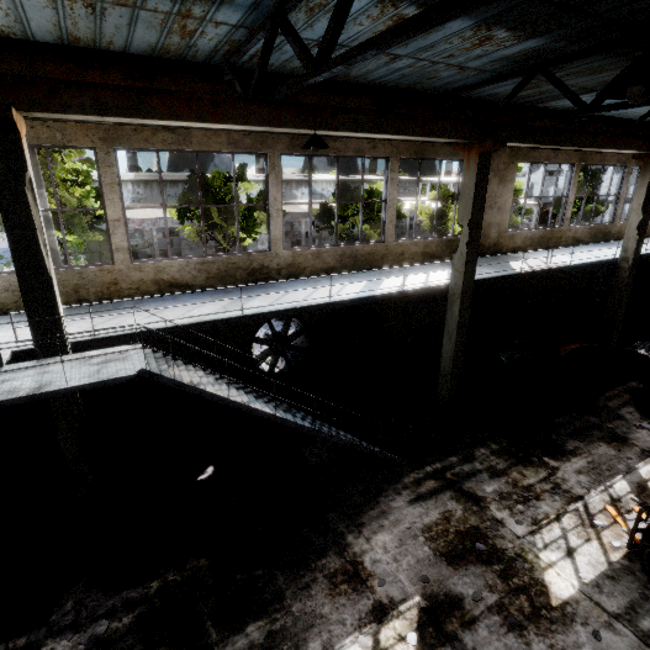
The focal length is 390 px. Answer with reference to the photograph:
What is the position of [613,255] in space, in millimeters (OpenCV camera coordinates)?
(11498, -2789, 16366)

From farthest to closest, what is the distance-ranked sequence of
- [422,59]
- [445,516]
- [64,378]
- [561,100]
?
[561,100], [422,59], [445,516], [64,378]

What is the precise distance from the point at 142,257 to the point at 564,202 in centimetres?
3713

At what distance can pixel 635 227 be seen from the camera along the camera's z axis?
50.0ft

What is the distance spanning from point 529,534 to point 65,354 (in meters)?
9.60

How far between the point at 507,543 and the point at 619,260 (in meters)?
12.9

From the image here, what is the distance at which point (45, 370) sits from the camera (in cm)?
598

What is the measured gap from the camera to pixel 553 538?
27.1 feet

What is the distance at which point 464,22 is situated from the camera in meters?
7.37

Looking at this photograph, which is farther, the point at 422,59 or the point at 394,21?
the point at 422,59

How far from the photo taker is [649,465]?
10.5 metres

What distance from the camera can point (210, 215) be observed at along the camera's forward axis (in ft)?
82.3

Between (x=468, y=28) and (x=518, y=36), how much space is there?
4.13ft

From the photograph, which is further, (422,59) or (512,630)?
(422,59)

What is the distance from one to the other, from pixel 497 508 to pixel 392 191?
9330mm

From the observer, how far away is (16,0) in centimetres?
592

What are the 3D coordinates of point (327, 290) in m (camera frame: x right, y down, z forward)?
(0.03, -0.96, 10.83)

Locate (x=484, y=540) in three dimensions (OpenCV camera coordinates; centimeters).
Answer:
(317, 433, 815)

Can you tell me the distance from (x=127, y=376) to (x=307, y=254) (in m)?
7.11

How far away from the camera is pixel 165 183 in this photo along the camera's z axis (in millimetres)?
48147

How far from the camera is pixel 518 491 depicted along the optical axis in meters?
9.48

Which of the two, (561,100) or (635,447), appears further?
(561,100)

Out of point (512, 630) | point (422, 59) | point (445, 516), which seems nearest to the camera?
point (512, 630)
